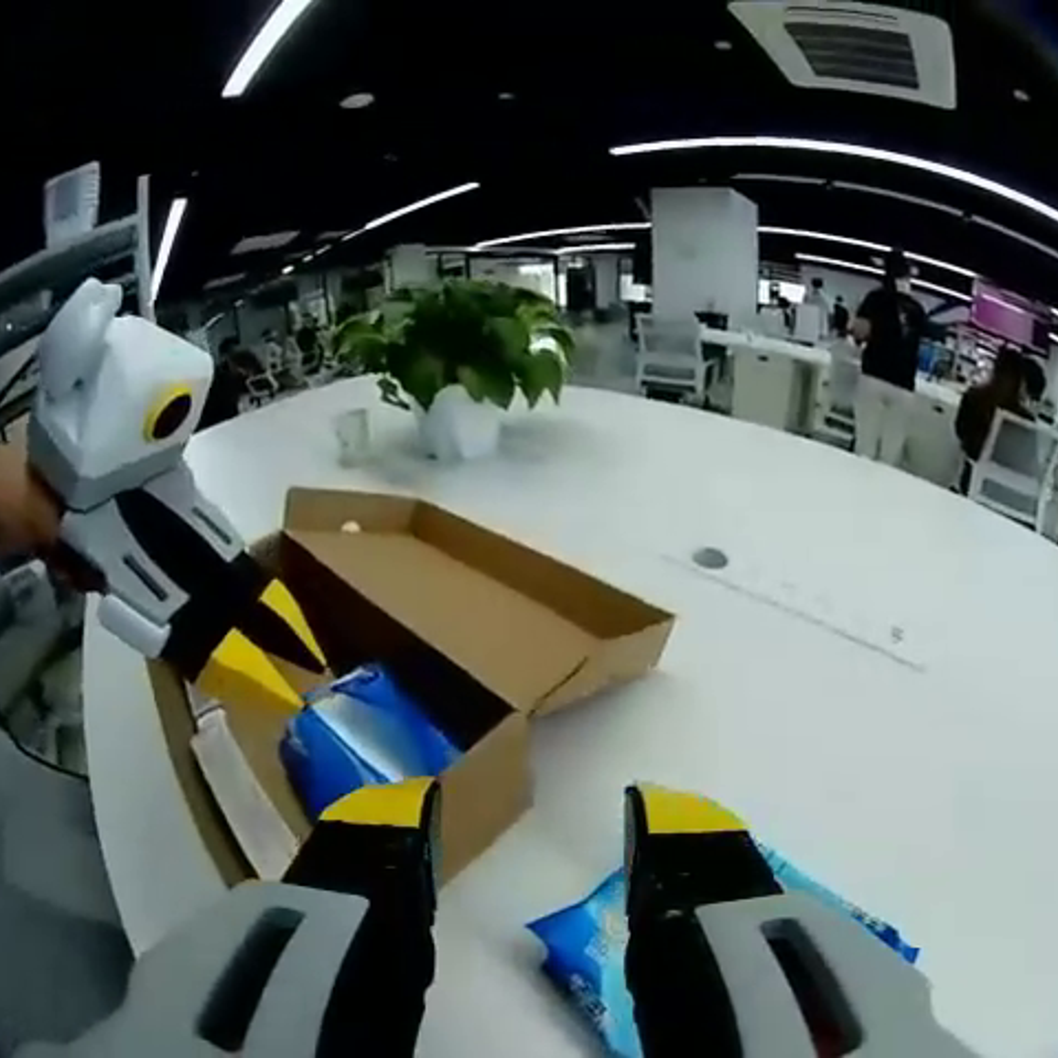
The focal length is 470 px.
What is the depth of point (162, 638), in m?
0.14
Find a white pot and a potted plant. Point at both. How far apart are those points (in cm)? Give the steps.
White pot: at (457, 428), depth ≈ 69.9 cm
Potted plant: at (452, 347), depth ≈ 59.2 cm
Gap in the image plane ≈ 9.1 cm
Depth gap = 69.9 - 59.2 = 10.7 cm
Total distance = √(gap in the image plane² + depth gap²) = √(9.1² + 10.7²) = 14.0 cm
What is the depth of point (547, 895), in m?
0.20
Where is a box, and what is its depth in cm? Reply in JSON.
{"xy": [497, 633], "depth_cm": 28.9}
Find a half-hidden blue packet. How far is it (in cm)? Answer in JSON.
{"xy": [360, 732], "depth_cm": 22.6}
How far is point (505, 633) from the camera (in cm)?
29.4
